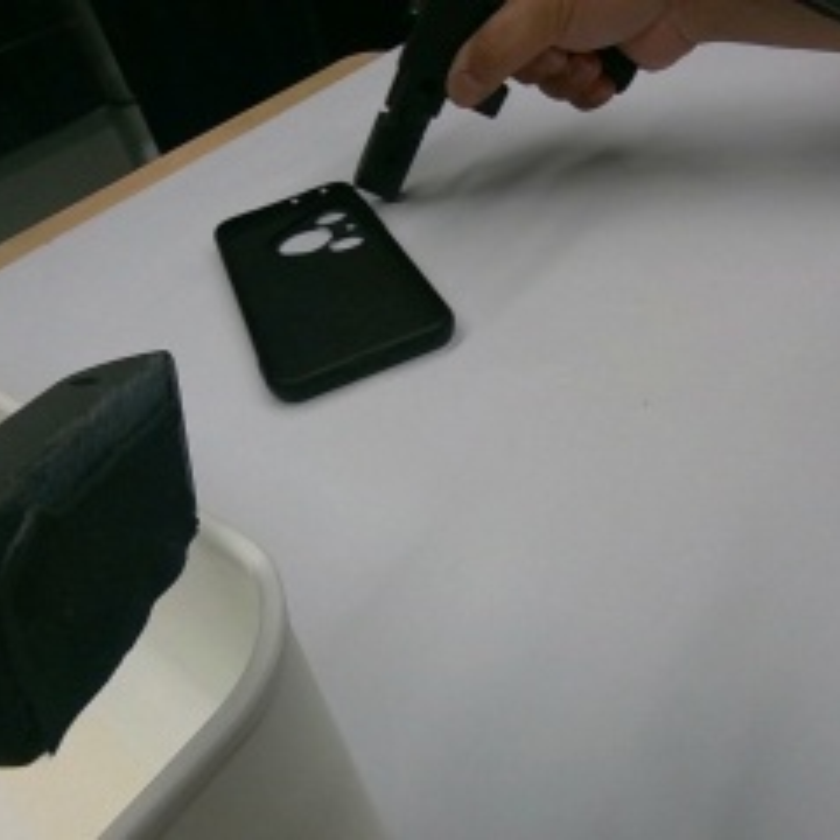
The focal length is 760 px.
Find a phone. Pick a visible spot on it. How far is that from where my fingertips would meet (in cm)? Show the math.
Where the fingertips would meet: pixel (546, 434), depth ≈ 11.2 cm
Phone: pixel (348, 313), depth ≈ 33.1 cm
Forward = object depth - fingertip depth = 33.1 - 11.2 = 21.9 cm
Right of the fingertips ≈ -6.7 cm
Down from the fingertips ≈ -4.9 cm
Straight-line distance = √(forward² + right² + down²) = √(21.9² + (-6.7)² + (-4.9)²) = 23.4 cm
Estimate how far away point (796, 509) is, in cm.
21.5
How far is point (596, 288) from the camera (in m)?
0.319
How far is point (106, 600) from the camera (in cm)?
7.7
